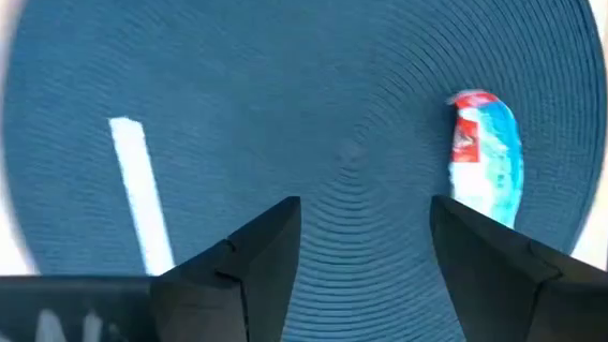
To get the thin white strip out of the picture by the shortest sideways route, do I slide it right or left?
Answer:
left
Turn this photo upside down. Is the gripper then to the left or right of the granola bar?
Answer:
right
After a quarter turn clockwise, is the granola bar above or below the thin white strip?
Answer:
below
